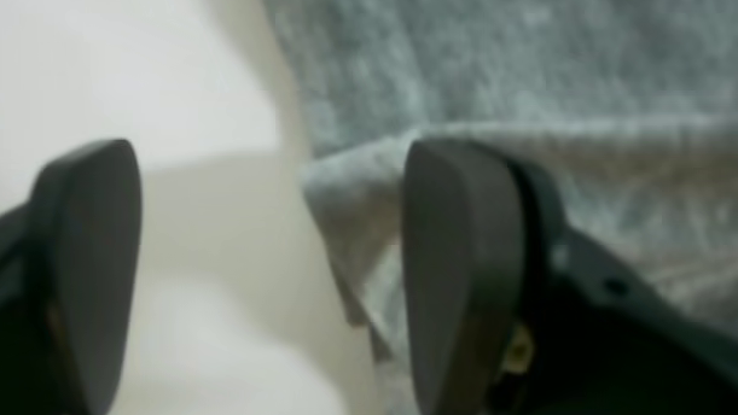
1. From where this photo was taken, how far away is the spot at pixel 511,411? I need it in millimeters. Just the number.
92
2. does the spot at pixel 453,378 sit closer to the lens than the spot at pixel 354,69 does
yes
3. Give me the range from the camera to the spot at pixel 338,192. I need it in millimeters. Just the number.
175
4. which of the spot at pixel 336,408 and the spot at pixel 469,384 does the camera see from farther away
spot at pixel 336,408
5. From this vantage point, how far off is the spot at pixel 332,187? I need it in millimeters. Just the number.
175
